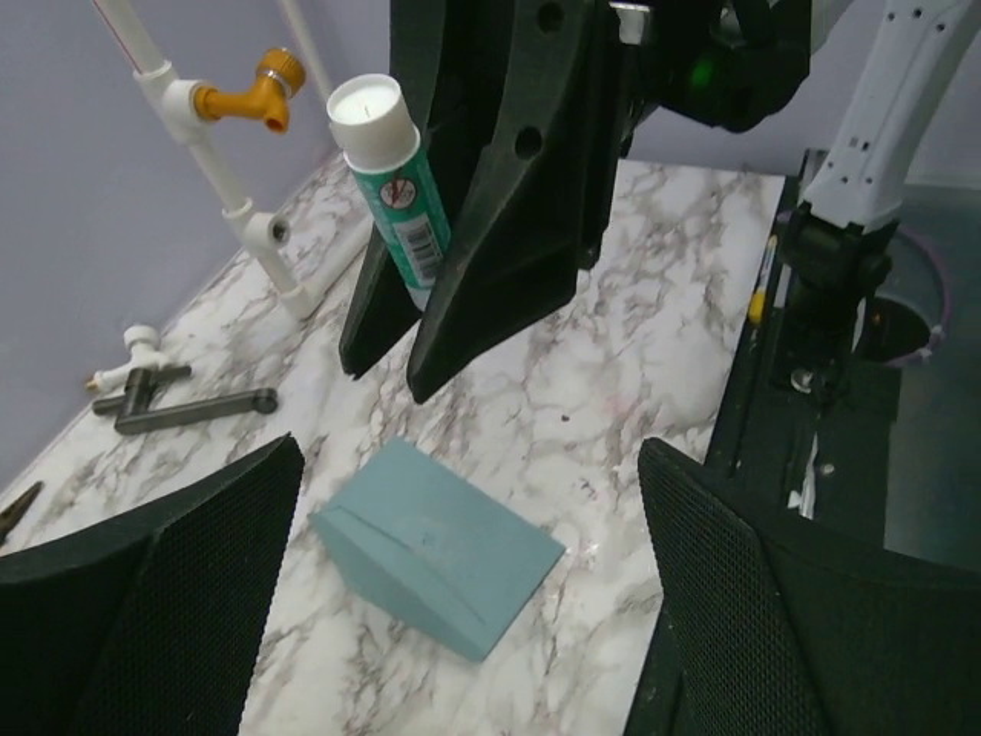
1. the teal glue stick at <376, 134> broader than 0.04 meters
no
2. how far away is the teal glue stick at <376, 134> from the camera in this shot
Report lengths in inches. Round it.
5
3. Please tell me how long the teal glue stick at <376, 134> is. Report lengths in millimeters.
57
